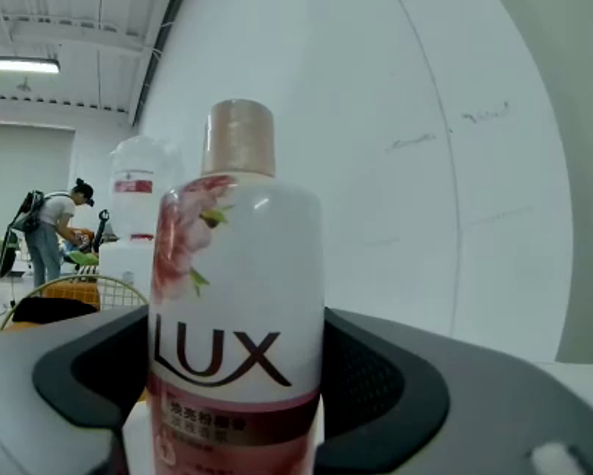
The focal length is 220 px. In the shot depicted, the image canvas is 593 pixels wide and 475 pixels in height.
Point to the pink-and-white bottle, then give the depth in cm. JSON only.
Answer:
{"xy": [232, 317], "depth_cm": 7.1}

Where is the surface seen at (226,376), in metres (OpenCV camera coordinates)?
(-0.021, 0.048, 0.069)

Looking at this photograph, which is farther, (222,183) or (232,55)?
(232,55)

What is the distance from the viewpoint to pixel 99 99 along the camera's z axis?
6.604 feet

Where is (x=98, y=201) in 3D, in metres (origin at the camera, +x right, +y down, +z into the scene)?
(-2.975, -0.460, 2.492)

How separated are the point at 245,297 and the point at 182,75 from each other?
46.24 inches

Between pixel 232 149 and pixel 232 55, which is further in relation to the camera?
pixel 232 55

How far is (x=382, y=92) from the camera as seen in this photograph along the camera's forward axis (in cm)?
21.0

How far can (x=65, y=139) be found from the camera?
1.987 meters

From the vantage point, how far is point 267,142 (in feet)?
0.311

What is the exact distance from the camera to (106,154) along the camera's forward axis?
8.060 feet

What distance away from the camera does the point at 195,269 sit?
71 mm

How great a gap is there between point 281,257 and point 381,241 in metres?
0.178

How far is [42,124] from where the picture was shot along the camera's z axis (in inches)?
64.44

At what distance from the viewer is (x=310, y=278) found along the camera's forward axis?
0.089m

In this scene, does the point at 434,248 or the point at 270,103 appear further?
the point at 270,103

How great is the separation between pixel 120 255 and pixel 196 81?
2.499 feet

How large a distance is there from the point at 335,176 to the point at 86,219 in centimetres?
383.5
